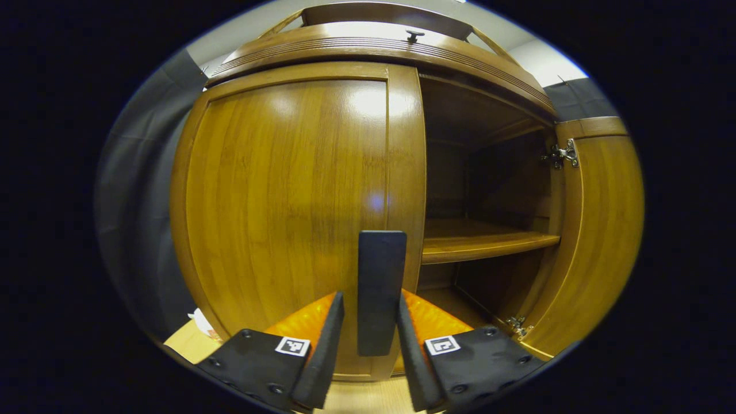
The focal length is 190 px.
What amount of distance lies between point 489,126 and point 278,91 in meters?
0.341

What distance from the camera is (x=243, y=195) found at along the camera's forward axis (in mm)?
133

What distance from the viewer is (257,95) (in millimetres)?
120

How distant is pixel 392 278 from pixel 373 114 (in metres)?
0.145

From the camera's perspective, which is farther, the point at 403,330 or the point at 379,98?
the point at 379,98

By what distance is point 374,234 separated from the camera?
0.114 metres

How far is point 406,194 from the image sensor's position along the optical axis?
14.9 centimetres

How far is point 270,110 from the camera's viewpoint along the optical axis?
0.409 feet

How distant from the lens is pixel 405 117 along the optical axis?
13.7 centimetres

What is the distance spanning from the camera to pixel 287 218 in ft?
0.462

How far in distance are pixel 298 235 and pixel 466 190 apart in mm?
482

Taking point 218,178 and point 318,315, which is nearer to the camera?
point 318,315

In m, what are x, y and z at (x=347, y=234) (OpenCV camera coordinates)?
(-0.017, 0.024, 0.149)

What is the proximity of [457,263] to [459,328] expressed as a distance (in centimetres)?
50.7

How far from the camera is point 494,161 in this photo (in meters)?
0.340

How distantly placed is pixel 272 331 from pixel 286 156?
0.142 m

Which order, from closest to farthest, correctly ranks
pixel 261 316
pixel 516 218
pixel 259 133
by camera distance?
pixel 259 133 → pixel 261 316 → pixel 516 218

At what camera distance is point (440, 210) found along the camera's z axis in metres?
0.483

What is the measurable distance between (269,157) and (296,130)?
1.35 inches

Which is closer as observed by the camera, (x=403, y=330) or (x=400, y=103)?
(x=403, y=330)

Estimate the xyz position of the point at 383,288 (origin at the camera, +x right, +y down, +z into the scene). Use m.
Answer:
(0.010, 0.061, 0.115)

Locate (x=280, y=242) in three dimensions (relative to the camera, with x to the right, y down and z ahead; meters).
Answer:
(-0.075, 0.033, 0.143)

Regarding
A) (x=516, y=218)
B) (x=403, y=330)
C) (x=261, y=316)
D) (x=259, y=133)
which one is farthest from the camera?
(x=516, y=218)
